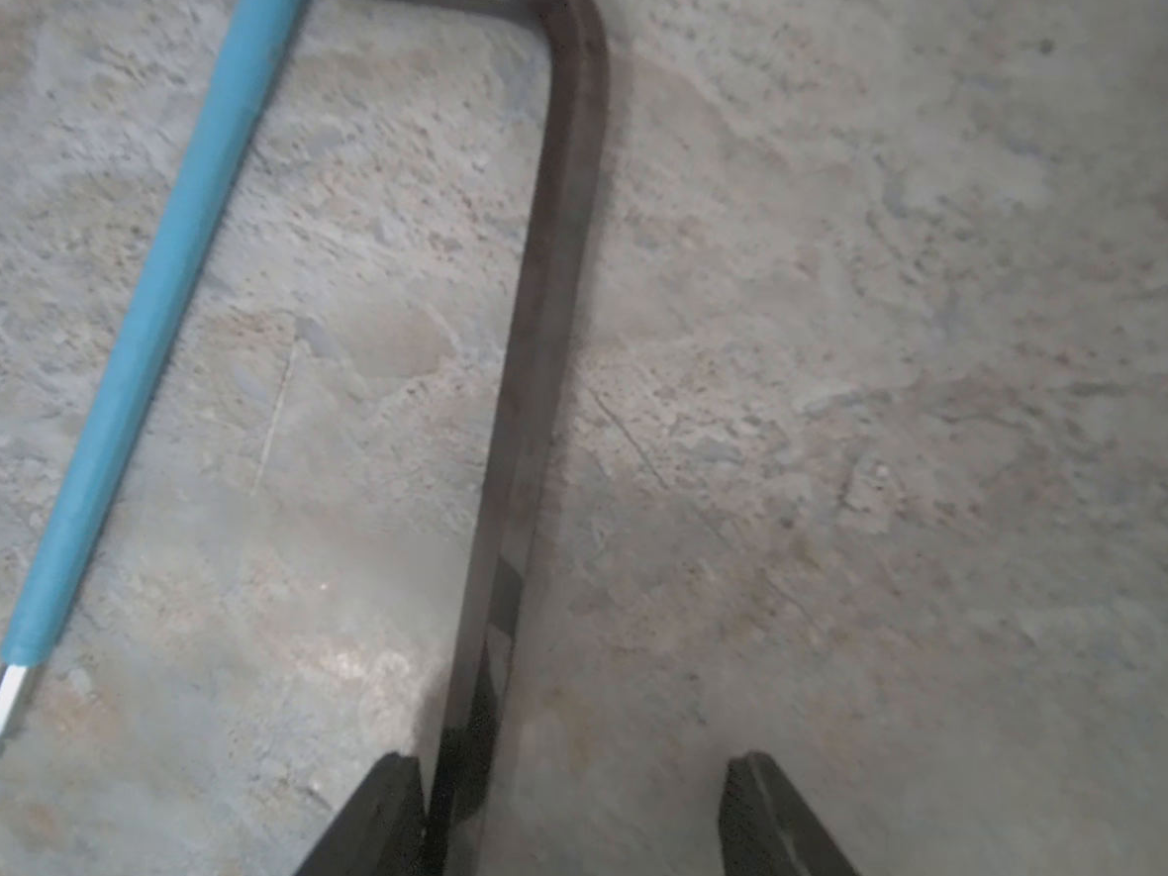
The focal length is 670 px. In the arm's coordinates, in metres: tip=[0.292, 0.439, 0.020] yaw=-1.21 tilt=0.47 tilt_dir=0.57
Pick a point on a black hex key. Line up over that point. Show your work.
Black hex key: at (554, 207)
Spot straight below the gripper: (581, 758)
Offset right in the image ≈ -0.004 m
Offset up in the image ≈ 0.074 m
Image right, in the arm's axes = (cos(yaw), sin(yaw)) = (cos(-1.21), sin(-1.21)) = (0.353, -0.936)
Image up, in the arm's axes = (-sin(yaw), cos(yaw)) = (0.936, 0.353)
Move = offset right × image right + offset up × image up = -0.004 × (0.353, -0.936) + 0.074 × (0.936, 0.353) = (0.068, 0.030) m
New position = tip + move = (0.292, 0.439) + (0.068, 0.030) = (0.360, 0.469) m
Length of the move = √(0.068² + 0.030²) = 0.074 m
Lined up before moving (within 0.02 m)? 0.074 ≥ 0.02, so no
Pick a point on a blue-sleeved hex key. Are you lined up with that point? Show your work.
Blue-sleeved hex key: at (163, 310)
Spot straight below the gripper: (581, 758)
Offset right in the image ≈ -0.063 m
Offset up in the image ≈ 0.061 m
Image right, in the arm's axes = (cos(yaw), sin(yaw)) = (cos(-1.21), sin(-1.21)) = (0.353, -0.936)
Image up, in the arm's axes = (-sin(yaw), cos(yaw)) = (0.936, 0.353)
Move = offset right × image right + offset up × image up = -0.063 × (0.353, -0.936) + 0.061 × (0.936, 0.353) = (0.035, 0.081) m
New position = tip + move = (0.292, 0.439) + (0.035, 0.081) = (0.327, 0.520) m
Length of the move = √(0.035² + 0.081²) = 0.088 m
Lined up (within 0.02 m)? 0.088 ≥ 0.02, so no
